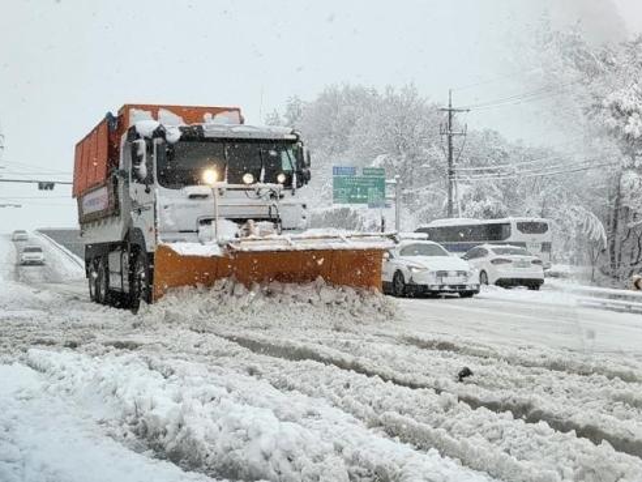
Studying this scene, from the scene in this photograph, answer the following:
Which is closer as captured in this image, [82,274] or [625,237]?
[625,237]

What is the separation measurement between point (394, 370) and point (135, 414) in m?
2.27

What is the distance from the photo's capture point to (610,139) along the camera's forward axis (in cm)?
868

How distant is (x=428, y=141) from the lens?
49.4m

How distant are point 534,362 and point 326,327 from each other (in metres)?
3.33

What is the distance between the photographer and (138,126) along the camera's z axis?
1156cm

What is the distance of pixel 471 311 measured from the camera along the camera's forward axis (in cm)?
1361

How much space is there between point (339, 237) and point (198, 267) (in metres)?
1.92

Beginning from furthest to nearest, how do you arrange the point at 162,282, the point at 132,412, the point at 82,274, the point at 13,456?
the point at 82,274 > the point at 162,282 > the point at 132,412 > the point at 13,456

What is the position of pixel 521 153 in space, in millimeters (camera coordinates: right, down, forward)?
(3691, -1611, 14627)

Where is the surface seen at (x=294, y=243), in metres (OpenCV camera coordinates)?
(-0.34, 0.03, 10.26)

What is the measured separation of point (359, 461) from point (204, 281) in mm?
6841

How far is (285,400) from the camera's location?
17.0ft

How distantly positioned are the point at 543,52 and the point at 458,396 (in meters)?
2.30

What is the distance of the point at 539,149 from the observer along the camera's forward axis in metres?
8.99

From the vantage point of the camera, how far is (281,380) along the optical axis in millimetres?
5958

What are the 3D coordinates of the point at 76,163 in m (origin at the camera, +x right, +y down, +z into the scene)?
(-4.94, -1.56, 16.17)

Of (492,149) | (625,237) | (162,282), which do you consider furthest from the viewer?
(492,149)

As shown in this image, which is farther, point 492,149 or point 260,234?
point 492,149

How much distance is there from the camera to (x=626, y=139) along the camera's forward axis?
9.17 meters

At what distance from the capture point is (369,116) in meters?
51.7

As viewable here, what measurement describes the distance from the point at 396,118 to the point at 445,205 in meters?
6.61
